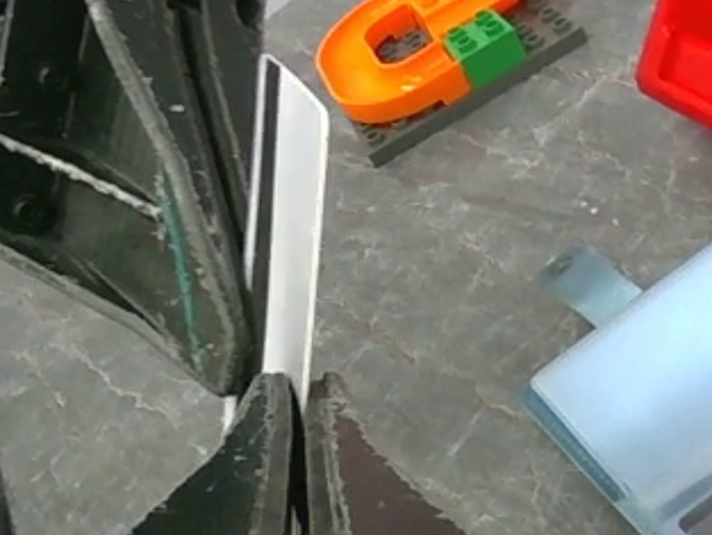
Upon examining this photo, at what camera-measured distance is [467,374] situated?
0.388 metres

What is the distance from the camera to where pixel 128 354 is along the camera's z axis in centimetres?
51.0

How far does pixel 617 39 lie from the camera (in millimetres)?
499

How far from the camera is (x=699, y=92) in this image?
0.387m

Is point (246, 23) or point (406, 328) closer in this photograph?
point (246, 23)

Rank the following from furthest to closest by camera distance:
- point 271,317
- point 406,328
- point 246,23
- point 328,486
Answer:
1. point 406,328
2. point 246,23
3. point 271,317
4. point 328,486

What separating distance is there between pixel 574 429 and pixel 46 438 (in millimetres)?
285

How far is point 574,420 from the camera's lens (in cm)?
32.4

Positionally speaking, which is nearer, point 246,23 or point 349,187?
point 246,23

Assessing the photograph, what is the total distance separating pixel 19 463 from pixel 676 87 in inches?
13.91

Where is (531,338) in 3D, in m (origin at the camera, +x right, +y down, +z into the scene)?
(0.067, 0.027, 0.384)

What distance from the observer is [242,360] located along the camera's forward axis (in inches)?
6.72

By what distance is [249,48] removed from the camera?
204 millimetres

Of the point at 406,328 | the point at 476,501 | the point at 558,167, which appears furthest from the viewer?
the point at 558,167

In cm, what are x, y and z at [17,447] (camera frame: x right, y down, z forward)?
(-17.5, 9.3, 49.8)

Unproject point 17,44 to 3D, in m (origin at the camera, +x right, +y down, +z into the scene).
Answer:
(-0.070, -0.046, 0.199)

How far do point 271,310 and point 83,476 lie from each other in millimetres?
324

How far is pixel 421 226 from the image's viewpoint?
467mm

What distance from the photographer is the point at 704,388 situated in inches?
12.48

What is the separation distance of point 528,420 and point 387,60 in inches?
10.95

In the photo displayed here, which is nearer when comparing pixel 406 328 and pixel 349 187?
pixel 406 328

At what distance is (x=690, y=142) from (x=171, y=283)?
299mm

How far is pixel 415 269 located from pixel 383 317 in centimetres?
2.9
